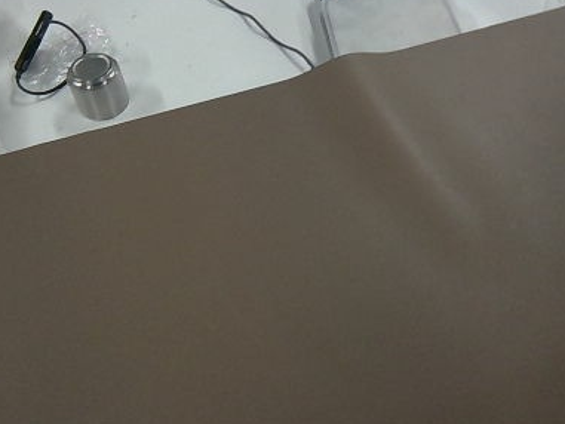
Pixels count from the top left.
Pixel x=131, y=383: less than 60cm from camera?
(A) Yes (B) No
(A) Yes
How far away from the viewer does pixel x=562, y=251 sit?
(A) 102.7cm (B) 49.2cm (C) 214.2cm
(B) 49.2cm
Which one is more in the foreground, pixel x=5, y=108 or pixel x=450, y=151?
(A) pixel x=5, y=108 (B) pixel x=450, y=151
(B) pixel x=450, y=151
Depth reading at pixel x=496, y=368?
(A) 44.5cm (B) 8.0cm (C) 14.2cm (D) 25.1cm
(A) 44.5cm
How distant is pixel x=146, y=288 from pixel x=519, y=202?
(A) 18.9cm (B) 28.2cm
(B) 28.2cm
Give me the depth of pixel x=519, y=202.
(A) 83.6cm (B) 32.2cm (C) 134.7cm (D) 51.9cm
(D) 51.9cm
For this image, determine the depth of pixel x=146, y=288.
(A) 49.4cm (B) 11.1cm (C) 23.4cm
(A) 49.4cm
